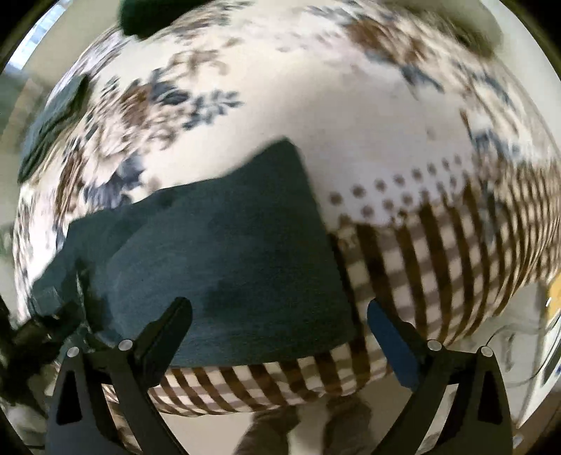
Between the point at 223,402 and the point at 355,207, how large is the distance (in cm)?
29.2

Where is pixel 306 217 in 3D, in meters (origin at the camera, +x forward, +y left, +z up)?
(0.183, -0.024, 0.017)

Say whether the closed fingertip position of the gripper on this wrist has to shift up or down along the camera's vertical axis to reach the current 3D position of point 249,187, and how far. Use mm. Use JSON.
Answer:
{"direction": "up", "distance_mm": 82}

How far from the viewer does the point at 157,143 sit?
0.262m

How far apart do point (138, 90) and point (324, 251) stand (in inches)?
18.69

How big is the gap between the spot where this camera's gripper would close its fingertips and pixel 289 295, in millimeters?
45

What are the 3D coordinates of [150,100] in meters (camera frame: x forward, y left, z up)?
(0.281, 0.232, 0.251)

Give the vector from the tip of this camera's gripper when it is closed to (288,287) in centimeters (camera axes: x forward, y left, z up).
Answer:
(4.4, -0.8, -0.4)

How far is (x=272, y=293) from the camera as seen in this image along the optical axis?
173 mm

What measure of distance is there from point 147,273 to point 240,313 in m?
0.117

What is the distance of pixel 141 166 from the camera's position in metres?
0.264

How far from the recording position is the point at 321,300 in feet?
0.561

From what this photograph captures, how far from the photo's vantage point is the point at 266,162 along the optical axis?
0.193 m

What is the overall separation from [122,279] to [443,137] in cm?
43.7

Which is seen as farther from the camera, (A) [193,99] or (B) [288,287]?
(A) [193,99]

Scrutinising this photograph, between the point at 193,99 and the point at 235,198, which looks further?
the point at 193,99

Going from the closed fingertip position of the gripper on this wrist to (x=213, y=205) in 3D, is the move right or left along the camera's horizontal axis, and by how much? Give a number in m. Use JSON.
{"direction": "left", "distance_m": 0.061}

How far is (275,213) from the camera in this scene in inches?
7.11

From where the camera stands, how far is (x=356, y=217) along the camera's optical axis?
0.653ft

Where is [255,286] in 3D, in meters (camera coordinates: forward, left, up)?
(0.176, 0.019, -0.041)

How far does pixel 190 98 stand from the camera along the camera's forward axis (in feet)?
0.852

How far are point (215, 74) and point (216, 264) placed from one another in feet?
0.971

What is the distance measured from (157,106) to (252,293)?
1.118ft

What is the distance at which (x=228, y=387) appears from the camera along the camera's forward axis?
0.211 metres
